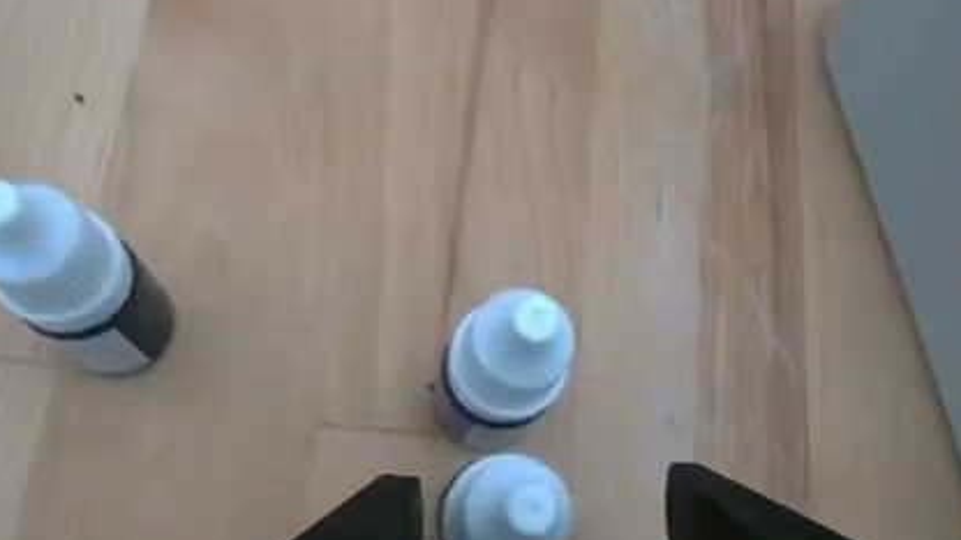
Query: Direction check: does moving the small white-capped bottle near column 68, row 275 to the white cylinder near column 504, row 506 mean going left or right in the image?
(1) right (2) left
Result: 1
Query: gripper needs to close in on the small white-capped bottle near column 68, row 275 — up or down in the frame?
(1) up (2) down
Result: 1
Query: Toward the small white-capped bottle near column 68, row 275 in the image: is the white cylinder near column 504, row 506 moved up or down?
(1) down (2) up
Result: 2
